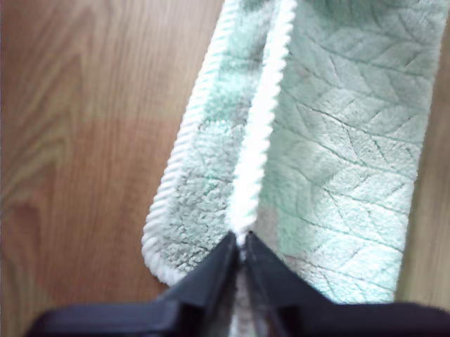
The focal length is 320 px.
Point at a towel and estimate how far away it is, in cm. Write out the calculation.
Location: (325, 140)
Edge pixels: (183, 119), (417, 162)
Size in the image = √((417 - 183)² + (162 - 119)²) = 238 px
Real size ≈ 14.2 cm
Distance = focal length × real size / size in the image = 320 × 14.2 / 238 = 19.1 cm
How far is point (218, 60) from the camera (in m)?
0.202
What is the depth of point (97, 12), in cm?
21.8
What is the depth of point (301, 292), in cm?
8.3
